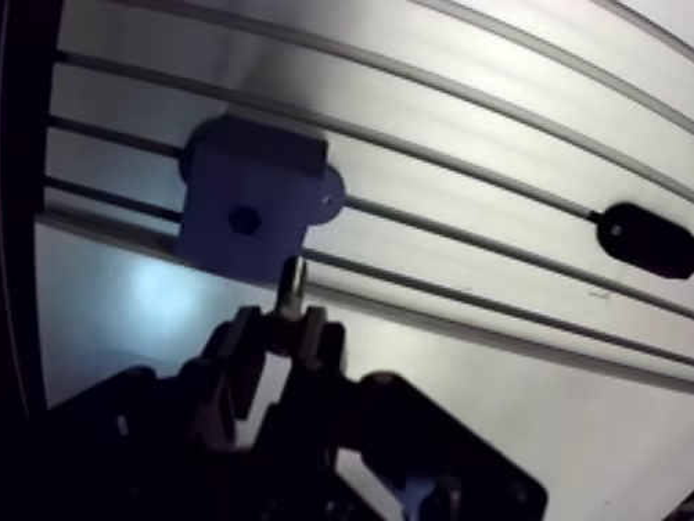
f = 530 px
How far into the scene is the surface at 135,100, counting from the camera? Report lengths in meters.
approx. 0.336 m
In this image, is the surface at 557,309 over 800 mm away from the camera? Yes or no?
no
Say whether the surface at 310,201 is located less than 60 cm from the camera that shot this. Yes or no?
yes
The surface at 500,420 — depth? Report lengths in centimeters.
approx. 46.6 cm
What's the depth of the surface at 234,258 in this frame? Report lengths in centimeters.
approx. 31.6 cm
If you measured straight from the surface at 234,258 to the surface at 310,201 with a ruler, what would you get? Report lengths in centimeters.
approx. 6.0 cm
